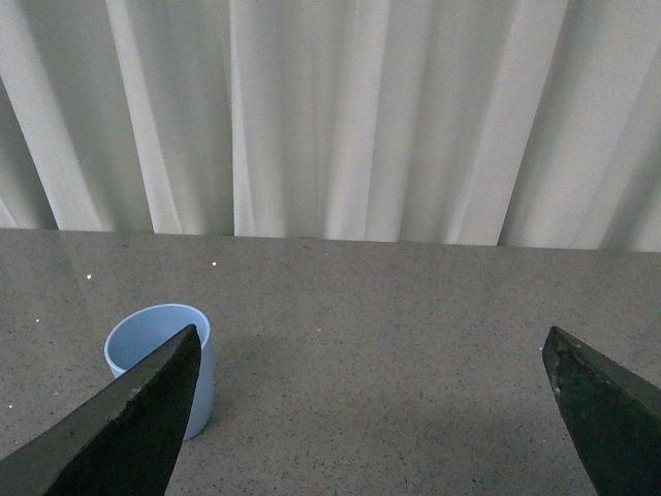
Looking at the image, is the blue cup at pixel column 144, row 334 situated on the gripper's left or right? left
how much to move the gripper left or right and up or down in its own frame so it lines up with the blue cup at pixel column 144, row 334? 17.1 cm to the left, then 17.1 cm down
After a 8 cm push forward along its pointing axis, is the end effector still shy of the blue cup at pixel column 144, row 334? yes
